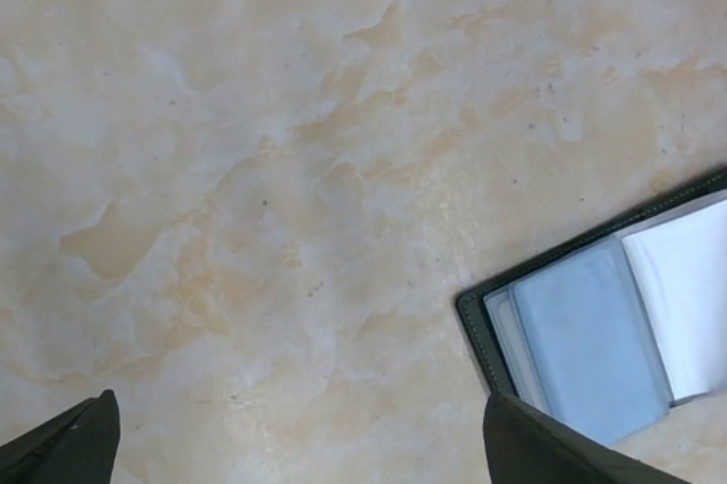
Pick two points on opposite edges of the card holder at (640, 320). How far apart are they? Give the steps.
Physical size ≈ 10.0 cm
Edges: (641, 206), (724, 390)
Apparent size = √((724 - 641)² + (390 - 206)²) = 202 px
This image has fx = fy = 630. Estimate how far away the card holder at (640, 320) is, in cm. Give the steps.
Distance = focal length · physical size / apparent size = 630 · 10.0 / 202 = 31.2 cm
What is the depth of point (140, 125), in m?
0.264
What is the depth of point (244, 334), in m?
0.285
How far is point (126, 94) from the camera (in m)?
0.261
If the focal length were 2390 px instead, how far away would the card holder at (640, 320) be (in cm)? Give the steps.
Distance = focal length · physical size / apparent size = 2390 · 10.0 / 202 = 118.3 cm
